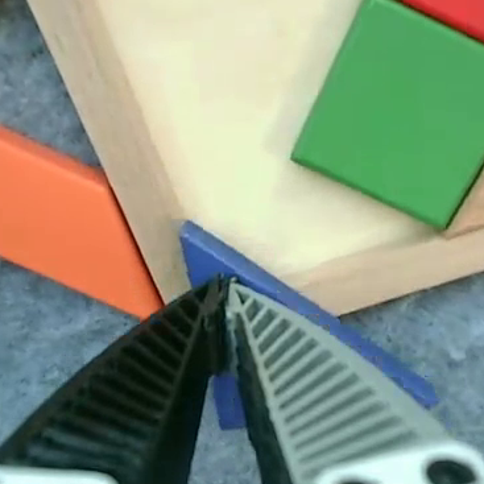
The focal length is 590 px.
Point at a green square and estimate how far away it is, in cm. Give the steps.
Position in the image: (412, 110)
Endpoints: (373, 196), (452, 29)
Span in pixels = √((452 - 373)² + (196 - 29)²) = 185 px
Real span ≈ 3.5 cm
Depth = focal length × real span / span in pixels = 590 × 3.5 / 185 = 11.2 cm
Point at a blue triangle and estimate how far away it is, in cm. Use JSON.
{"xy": [210, 257], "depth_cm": 12.8}
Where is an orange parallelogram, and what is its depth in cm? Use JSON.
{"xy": [20, 201], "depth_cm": 12.7}
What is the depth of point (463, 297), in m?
0.14
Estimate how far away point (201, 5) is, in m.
0.12
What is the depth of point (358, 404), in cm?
9.0
